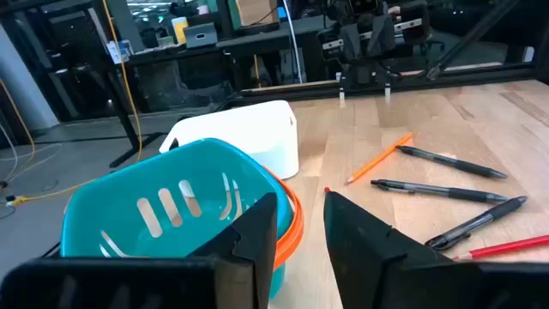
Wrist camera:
(1) In the left-right direction, how far is the red pencil at <536, 241> from the fingers?
Solution: Around 22.1 cm right.
(2) How far is the teal basket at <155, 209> from the end effector fingertips?
Solution: Approximately 29.6 cm.
(3) How far is it from the fingertips to the black pen at <469, 167>?
Solution: 33.6 cm away.
(4) Sideways move to line up with the orange pencil at <371, 164>, please.
Solution: Probably 12.5 cm right.
(5) please estimate depth for the red pencil at <536, 241>
Solution: Its depth is about 24.6 cm.
(6) how far forward along the gripper's axis is the orange pencil at <371, 164> relative to the finger tips
Solution: Something like 28.0 cm.
